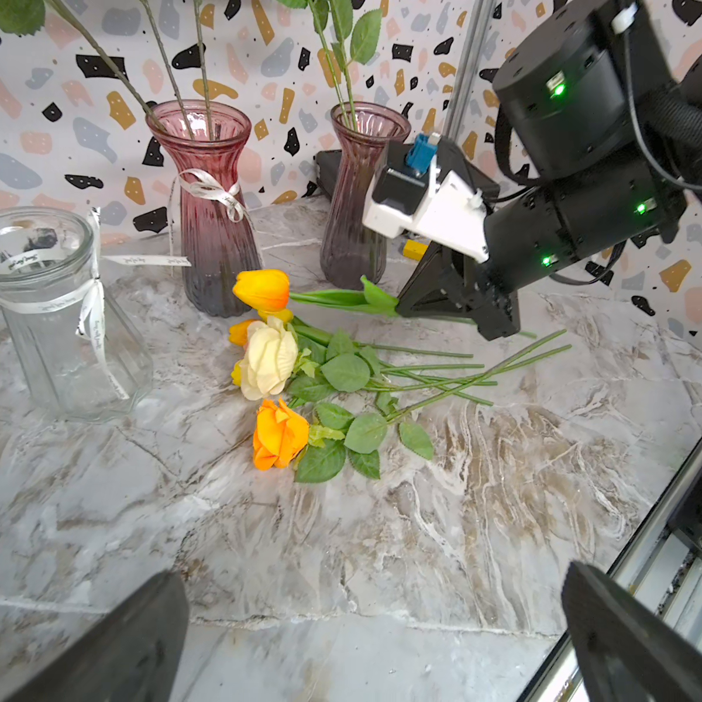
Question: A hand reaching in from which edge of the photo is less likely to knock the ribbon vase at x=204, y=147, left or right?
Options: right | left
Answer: right

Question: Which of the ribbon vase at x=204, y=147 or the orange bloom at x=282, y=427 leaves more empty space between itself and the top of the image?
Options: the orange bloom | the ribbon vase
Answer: the orange bloom

